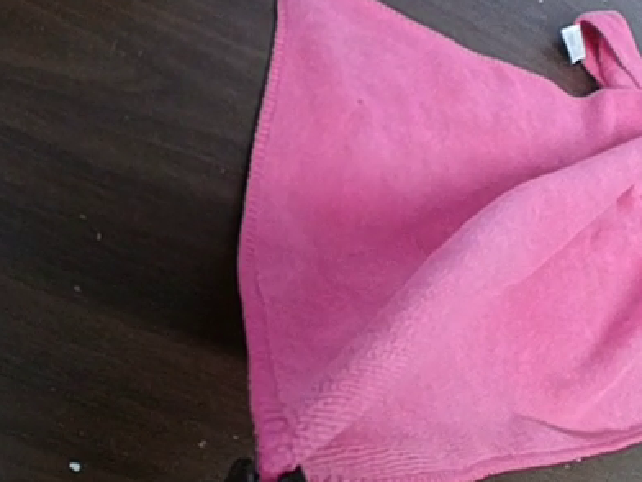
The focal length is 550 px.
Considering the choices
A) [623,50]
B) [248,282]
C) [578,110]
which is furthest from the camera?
[623,50]

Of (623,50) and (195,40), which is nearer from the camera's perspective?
(195,40)

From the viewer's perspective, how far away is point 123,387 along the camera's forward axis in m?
0.17

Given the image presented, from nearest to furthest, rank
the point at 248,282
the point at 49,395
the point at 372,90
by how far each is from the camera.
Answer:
1. the point at 49,395
2. the point at 248,282
3. the point at 372,90

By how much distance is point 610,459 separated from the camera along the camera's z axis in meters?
0.25

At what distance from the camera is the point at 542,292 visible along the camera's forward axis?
254 mm

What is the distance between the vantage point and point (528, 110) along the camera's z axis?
0.967 ft

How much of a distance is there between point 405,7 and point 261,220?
16.9 centimetres

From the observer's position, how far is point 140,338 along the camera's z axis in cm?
17.8

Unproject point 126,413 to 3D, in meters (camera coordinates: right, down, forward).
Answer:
(-0.062, 0.058, 0.168)

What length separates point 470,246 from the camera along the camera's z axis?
8.43 inches

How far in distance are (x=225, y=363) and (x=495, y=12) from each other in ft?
0.94

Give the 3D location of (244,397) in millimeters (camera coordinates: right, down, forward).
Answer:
(-26, 55, 187)

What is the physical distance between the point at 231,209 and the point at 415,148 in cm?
9.3

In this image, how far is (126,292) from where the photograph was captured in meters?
0.18

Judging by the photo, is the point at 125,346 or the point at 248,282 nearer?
the point at 125,346

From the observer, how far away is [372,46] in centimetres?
26.1

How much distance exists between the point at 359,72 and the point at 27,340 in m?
0.18

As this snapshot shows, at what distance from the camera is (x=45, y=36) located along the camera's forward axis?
0.20 metres

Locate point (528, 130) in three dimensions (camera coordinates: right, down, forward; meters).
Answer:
(0.116, -0.059, 0.288)

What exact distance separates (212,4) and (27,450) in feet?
0.67

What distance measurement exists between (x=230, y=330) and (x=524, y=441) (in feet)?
0.46

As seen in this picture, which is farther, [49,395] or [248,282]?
[248,282]
